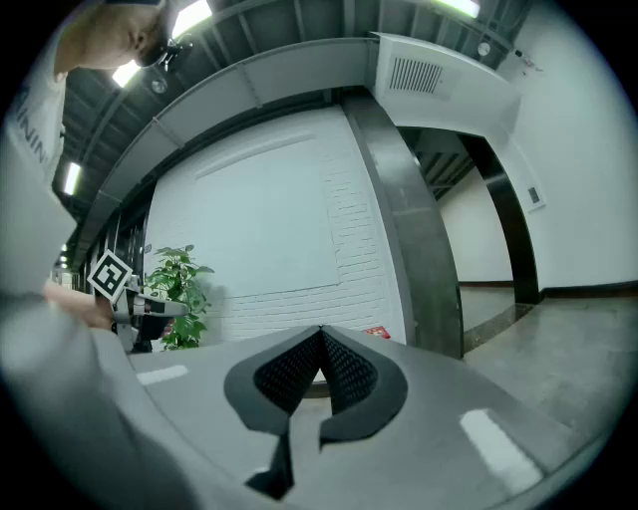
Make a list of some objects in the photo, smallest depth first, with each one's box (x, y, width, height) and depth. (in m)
red object: [364, 327, 27, 12]; 0.977 m
white projection screen: [195, 139, 144, 158]; 1.370 m

